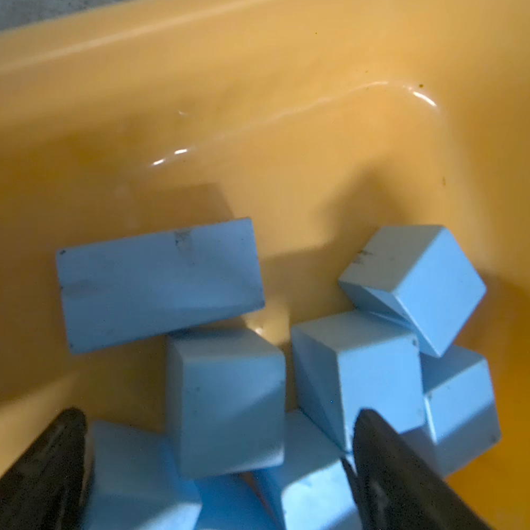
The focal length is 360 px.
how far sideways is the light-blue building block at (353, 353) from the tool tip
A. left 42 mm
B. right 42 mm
B
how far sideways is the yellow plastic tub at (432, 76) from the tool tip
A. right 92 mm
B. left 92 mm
A
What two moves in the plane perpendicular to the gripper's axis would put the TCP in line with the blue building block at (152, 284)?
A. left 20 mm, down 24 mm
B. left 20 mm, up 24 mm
B
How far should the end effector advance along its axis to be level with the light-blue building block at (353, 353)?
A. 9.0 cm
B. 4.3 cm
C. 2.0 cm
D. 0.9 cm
C
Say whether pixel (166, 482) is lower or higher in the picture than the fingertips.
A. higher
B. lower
B
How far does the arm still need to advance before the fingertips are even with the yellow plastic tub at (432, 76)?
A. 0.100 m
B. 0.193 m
A
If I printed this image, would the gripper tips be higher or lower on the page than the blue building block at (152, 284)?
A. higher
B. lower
B
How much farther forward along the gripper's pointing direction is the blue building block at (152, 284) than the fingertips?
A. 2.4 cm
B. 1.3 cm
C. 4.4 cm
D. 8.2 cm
A
